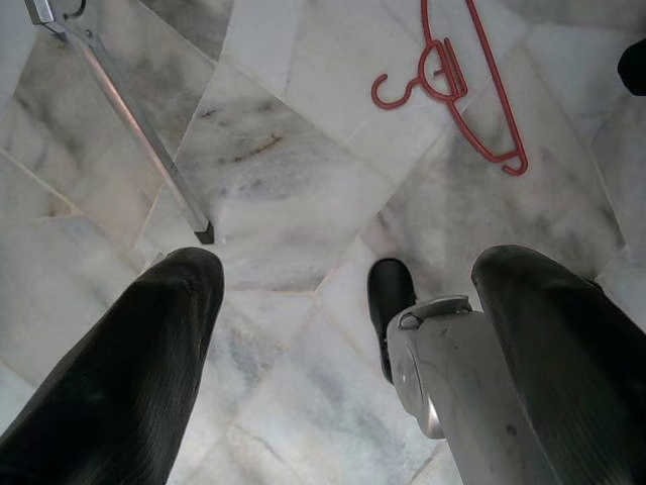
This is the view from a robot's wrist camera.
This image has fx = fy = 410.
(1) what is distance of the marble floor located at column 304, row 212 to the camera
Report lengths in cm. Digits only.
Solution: 64.2
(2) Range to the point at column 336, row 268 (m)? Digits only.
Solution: 0.640
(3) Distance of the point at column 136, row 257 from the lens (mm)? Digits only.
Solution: 670
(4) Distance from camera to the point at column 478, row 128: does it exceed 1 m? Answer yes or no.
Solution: No
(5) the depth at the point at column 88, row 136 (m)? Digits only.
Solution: 0.668
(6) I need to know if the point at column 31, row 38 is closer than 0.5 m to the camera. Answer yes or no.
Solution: No
